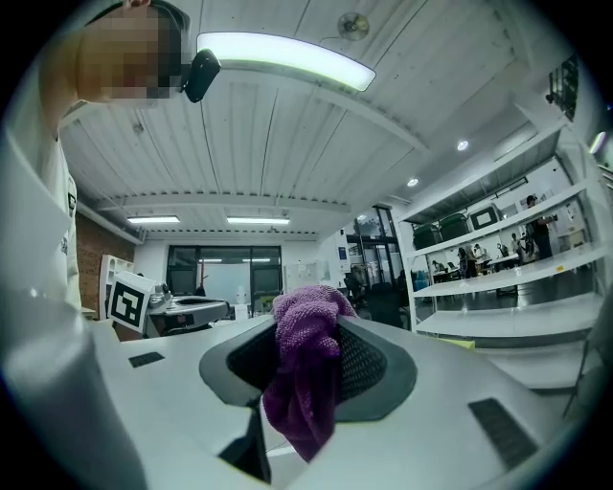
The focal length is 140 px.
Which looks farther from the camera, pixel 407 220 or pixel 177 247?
pixel 177 247

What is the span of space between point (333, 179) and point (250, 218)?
169.1 cm

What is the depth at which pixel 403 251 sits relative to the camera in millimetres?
1454

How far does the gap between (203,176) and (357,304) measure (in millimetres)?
5054

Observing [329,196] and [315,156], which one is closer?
[315,156]

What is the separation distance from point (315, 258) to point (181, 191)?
4008 millimetres

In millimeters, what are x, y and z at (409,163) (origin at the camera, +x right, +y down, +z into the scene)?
(1589, -1265, 1781)

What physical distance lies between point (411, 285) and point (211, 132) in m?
2.841

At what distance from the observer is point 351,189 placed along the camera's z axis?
2627 mm

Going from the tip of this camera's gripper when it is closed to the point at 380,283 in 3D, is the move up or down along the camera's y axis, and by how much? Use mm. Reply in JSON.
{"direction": "down", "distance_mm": 569}

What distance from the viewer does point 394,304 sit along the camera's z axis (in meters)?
1.911

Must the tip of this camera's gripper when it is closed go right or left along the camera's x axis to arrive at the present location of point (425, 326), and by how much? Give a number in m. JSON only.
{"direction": "right", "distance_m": 1.282}

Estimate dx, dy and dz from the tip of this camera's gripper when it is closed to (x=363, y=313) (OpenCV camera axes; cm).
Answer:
(159.2, 183.9, 354.5)

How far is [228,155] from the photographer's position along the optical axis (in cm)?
162.2

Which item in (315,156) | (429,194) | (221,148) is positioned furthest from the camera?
(429,194)

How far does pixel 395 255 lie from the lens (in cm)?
660.1

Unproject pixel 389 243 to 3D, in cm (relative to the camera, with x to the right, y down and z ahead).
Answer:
(414.0, -8.2, 665.3)

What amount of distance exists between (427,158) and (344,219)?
2.220 m

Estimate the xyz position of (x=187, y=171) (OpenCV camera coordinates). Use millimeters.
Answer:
(-1791, -1109, 1685)

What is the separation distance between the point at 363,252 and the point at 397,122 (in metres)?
5.144

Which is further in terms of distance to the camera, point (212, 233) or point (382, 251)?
point (382, 251)

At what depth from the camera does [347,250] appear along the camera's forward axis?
5.292 metres

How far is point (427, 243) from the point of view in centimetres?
130.6

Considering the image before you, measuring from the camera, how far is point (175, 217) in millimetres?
2203

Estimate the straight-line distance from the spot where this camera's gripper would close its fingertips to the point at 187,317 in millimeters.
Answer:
191

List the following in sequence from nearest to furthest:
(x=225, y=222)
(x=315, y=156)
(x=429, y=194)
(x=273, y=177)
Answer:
(x=315, y=156) < (x=273, y=177) < (x=225, y=222) < (x=429, y=194)

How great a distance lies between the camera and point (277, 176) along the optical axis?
2.154m
